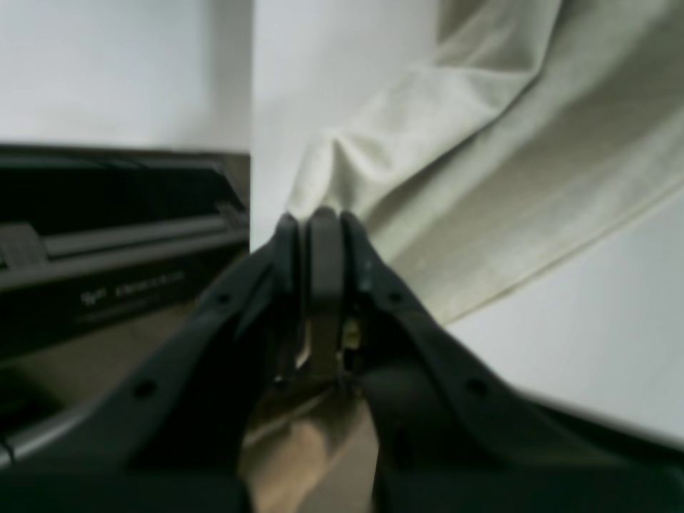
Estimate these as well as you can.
d_depth(the black equipment case at x=68, y=235, the surface at x=550, y=454): 80.4 centimetres
Euclidean the black equipment case at x=68, y=235–the surface at x=550, y=454: 104.7 centimetres
Euclidean the surface at x=320, y=36–the surface at x=171, y=67: 23.6 centimetres
the surface at x=87, y=177 depth value: 96.0 centimetres
3D dist the surface at x=322, y=108 to the surface at x=87, y=177: 93.3 centimetres
further back: the surface at x=322, y=108 or the surface at x=157, y=103: the surface at x=157, y=103
